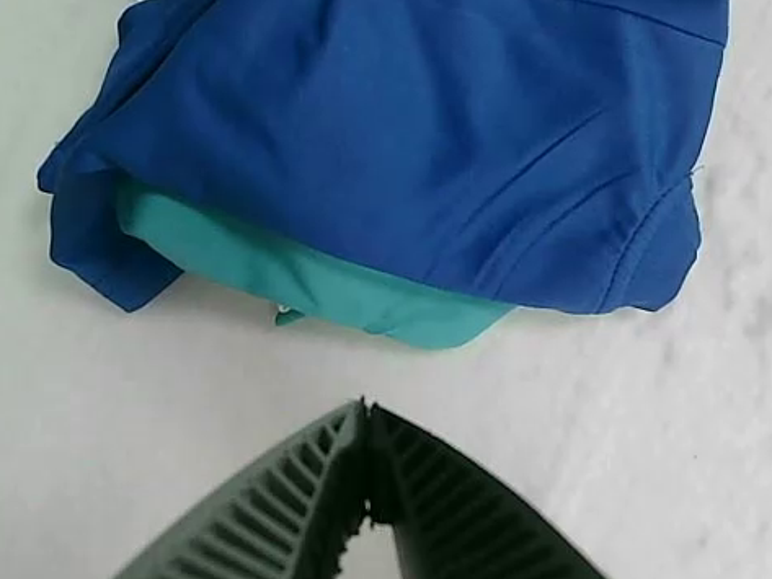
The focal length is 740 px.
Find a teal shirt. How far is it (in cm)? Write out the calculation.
Location: (330, 289)
Opposite edges: (119, 222), (470, 339)
Size in the image = √((470 - 119)² + (339 - 222)²) = 370 px
Physical size ≈ 13.7 cm
Depth = focal length · physical size / size in the image = 740 · 13.7 / 370 = 27.4 cm
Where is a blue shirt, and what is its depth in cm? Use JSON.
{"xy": [426, 92], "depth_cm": 25.9}
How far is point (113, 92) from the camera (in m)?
0.28
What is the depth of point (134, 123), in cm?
25.1
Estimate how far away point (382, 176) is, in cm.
25.7
